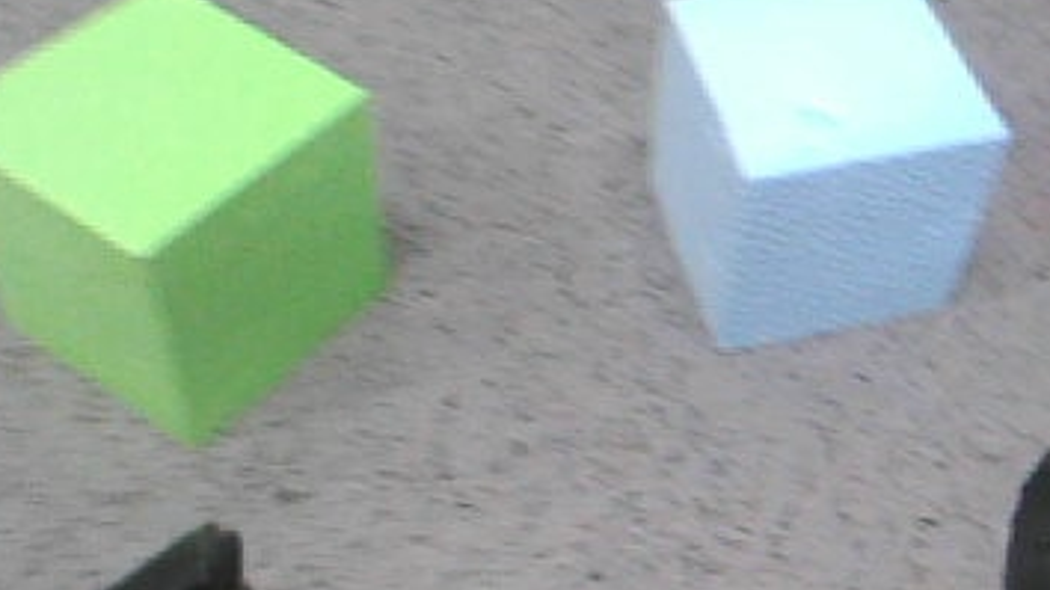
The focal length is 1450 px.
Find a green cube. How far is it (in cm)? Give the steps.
Location: (158, 173)
Edges: (76, 23), (287, 371)
Span in the image = √((287 - 76)² + (371 - 23)²) = 407 px
Physical span ≈ 8.4 cm
Distance from the camera = focal length · physical span / span in the image = 1450 · 8.4 / 407 = 29.9 cm
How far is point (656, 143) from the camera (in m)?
0.360
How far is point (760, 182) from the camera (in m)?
0.298
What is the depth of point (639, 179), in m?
0.376
